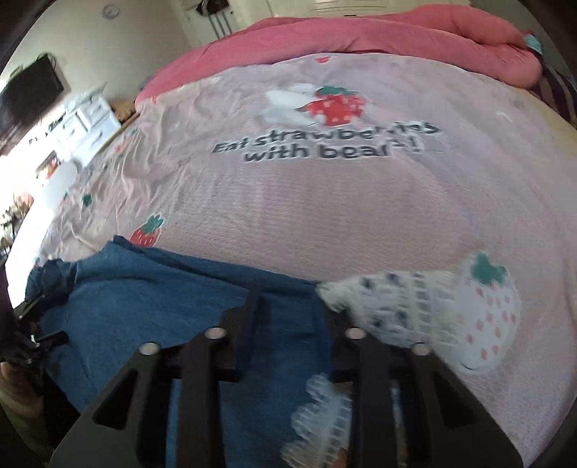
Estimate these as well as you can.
the surface at (195, 201) vs the surface at (382, 321), which is further away
Tell me briefly.
=> The surface at (195, 201) is farther.
the surface at (129, 227) vs the surface at (216, 280), which is further away
Tell me briefly.
=> The surface at (129, 227) is farther.
the surface at (281, 349) vs the surface at (186, 148), which is further away
Tell me briefly.
=> The surface at (186, 148) is farther.
